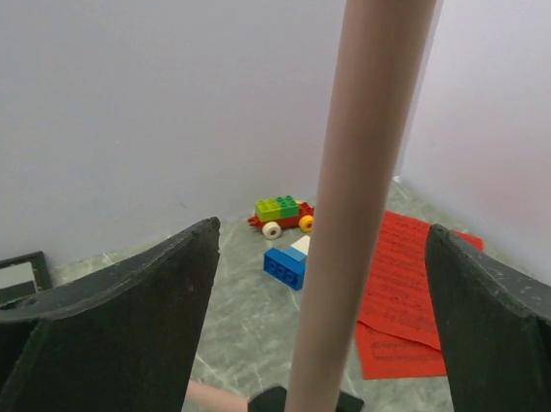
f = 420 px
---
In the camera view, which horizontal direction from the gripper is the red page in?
right
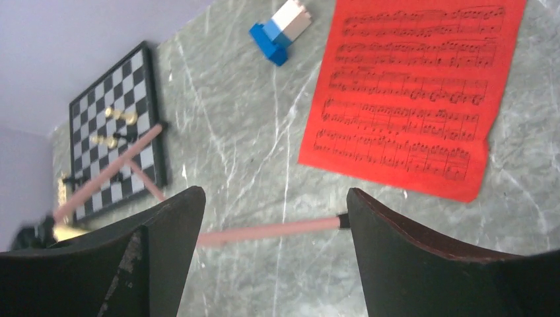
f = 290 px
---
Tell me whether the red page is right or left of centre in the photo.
right
